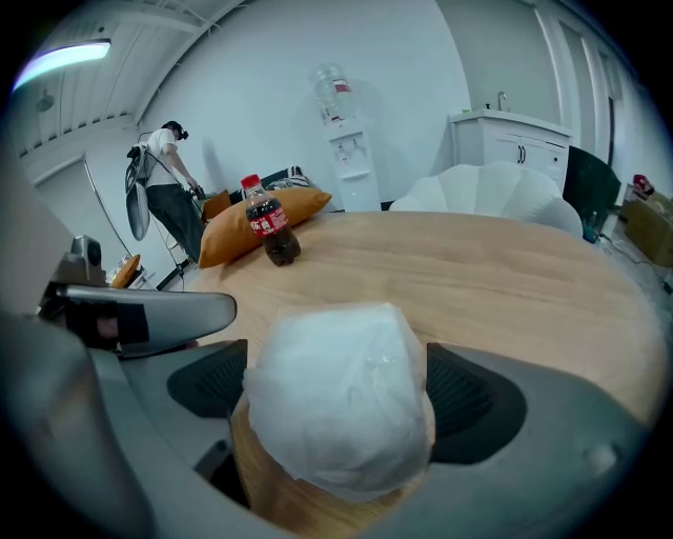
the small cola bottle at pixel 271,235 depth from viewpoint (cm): 23.8
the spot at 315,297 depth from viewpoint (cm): 19.9
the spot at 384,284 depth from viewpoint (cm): 18.4
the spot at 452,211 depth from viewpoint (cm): 70.8
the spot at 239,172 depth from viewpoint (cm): 146.5
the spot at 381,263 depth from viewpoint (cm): 21.5
